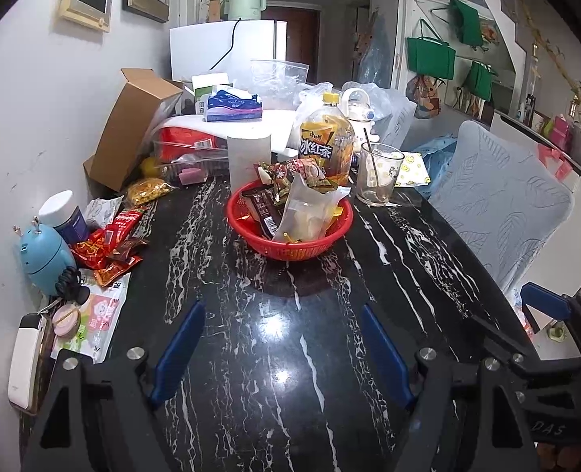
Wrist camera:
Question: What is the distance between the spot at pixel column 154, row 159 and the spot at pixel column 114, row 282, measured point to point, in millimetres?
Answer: 320

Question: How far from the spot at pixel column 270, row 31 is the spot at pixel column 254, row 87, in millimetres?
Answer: 463

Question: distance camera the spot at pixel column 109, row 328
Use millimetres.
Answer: 230

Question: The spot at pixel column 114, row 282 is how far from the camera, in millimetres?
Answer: 282

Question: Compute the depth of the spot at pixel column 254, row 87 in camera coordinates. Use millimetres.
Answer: 639

